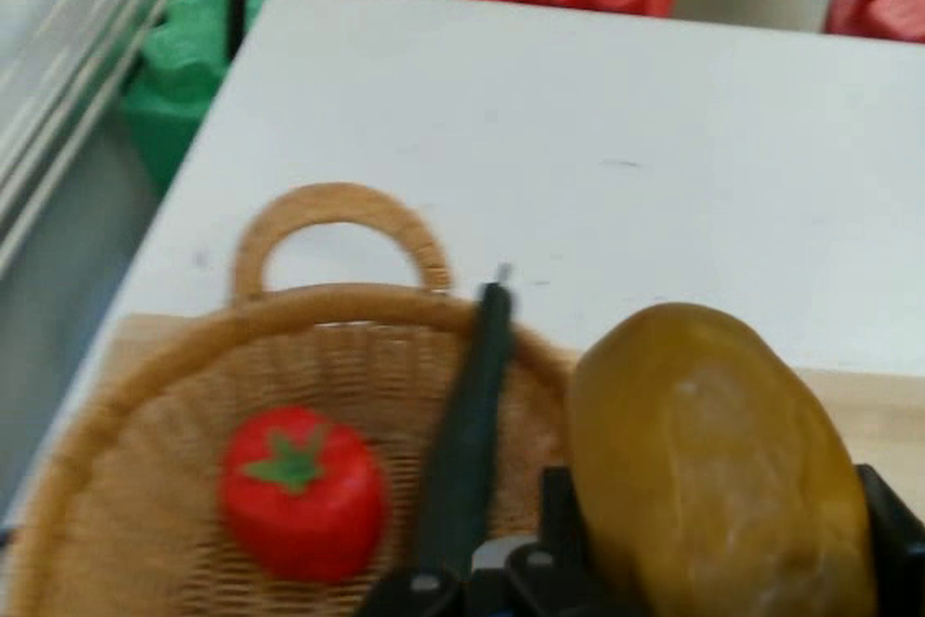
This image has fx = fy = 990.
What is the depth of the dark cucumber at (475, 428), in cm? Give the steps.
Actual size: about 2.5 cm
Edges: (439, 423), (496, 432)
Size in pixels = sqrt((496 - 439)^2 + (432 - 423)^2) = 58 px
Distance = focal length * actual size / size in pixels = 990 * 2.5 / 58 = 42.7 cm
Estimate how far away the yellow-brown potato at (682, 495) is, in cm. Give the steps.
Actual size: about 4.4 cm
Edges: (582, 508), (853, 474)
Size in pixels = sqrt((853 - 582)^2 + (508 - 474)^2) = 273 px
Distance = focal length * actual size / size in pixels = 990 * 4.4 / 273 = 16.0 cm
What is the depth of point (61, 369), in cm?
92.2
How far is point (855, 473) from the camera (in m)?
0.165
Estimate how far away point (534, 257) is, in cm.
62.8
